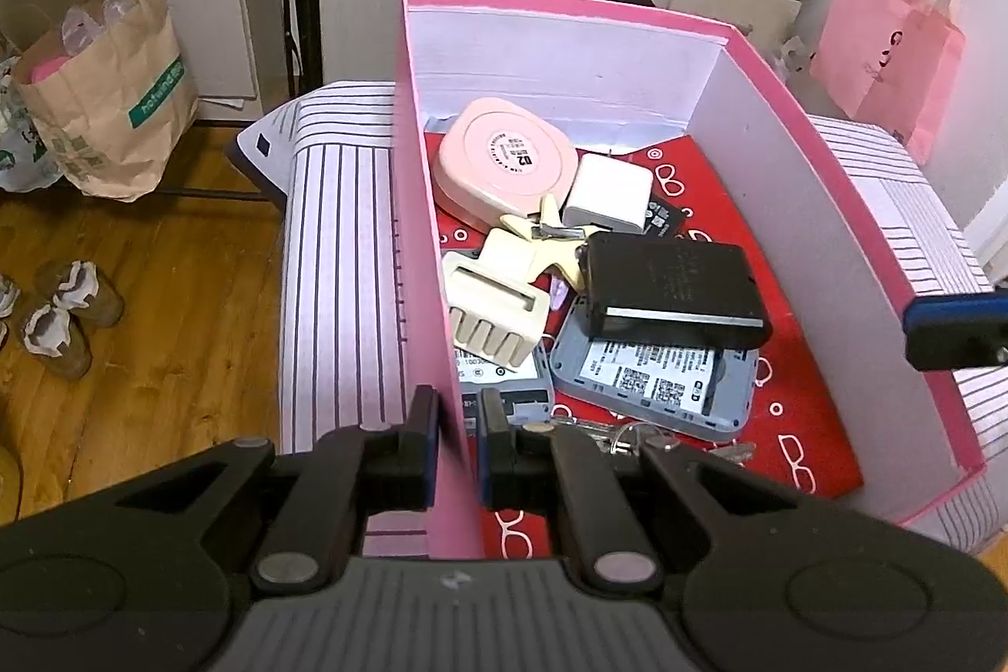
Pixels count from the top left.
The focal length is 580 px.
Q1. Is the pale pink rounded compact case more than 1.7 inches wide, edge to edge?
A1. Yep

Q2. How far apart are the pink bag at pixel 892,44 and the pink box at pixel 622,78 in real space, point to point? Use a full sentence.
A2. Going straight from the pink bag at pixel 892,44 to the pink box at pixel 622,78 covers 33.2 inches.

Q3. So how far away from us is the pink box in this picture? Use a full sentence.
A3. The distance from the camera to the pink box is 13.0 inches.

